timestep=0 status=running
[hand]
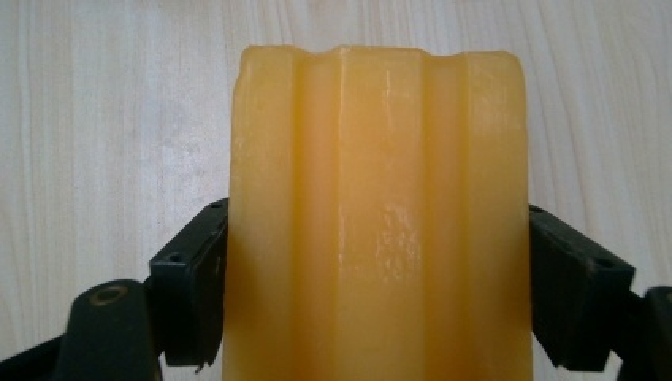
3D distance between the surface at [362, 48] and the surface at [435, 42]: 13.5 cm
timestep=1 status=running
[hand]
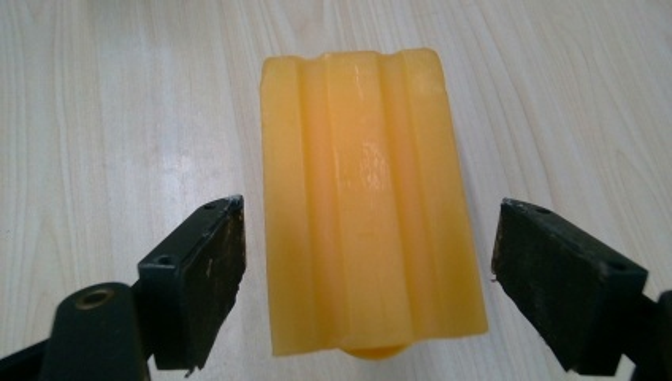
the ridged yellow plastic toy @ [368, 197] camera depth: 11.9 cm
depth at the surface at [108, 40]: 23.3 cm
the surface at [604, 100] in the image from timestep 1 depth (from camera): 22.8 cm
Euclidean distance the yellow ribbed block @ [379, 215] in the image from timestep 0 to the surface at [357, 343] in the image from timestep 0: 2.7 cm
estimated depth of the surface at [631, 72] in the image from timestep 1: 23.3 cm
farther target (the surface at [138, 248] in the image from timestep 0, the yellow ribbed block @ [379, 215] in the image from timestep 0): the surface at [138, 248] in the image from timestep 0
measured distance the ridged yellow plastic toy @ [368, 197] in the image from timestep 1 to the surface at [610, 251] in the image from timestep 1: 6.8 cm
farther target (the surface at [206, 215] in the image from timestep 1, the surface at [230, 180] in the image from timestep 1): the surface at [230, 180] in the image from timestep 1
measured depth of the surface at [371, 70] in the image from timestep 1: 13.0 cm
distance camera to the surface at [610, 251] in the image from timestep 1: 6.7 cm
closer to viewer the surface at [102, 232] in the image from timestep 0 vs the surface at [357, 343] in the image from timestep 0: the surface at [357, 343] in the image from timestep 0
